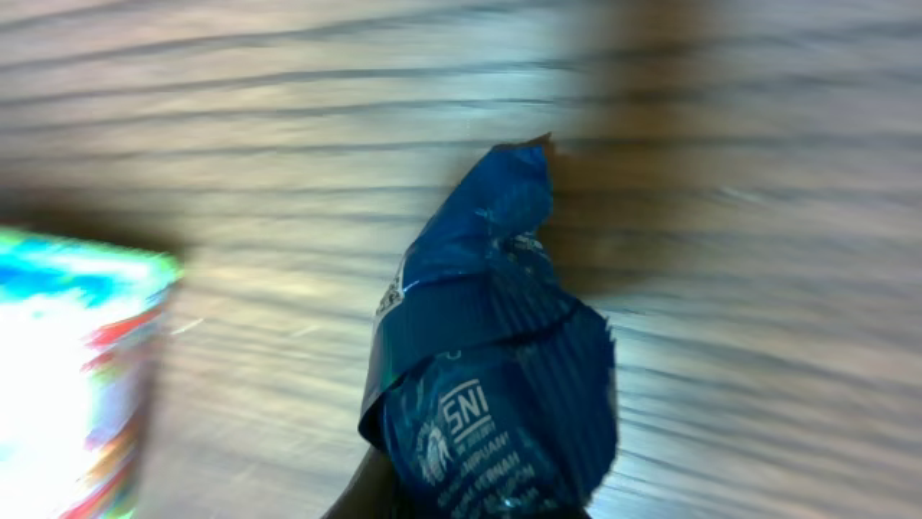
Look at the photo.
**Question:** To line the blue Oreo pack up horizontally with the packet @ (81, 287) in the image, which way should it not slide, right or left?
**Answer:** Right.

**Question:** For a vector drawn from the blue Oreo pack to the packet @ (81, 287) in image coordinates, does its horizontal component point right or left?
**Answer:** Left.

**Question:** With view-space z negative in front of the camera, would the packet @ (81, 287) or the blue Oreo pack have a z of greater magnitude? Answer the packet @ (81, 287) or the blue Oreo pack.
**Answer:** The packet.

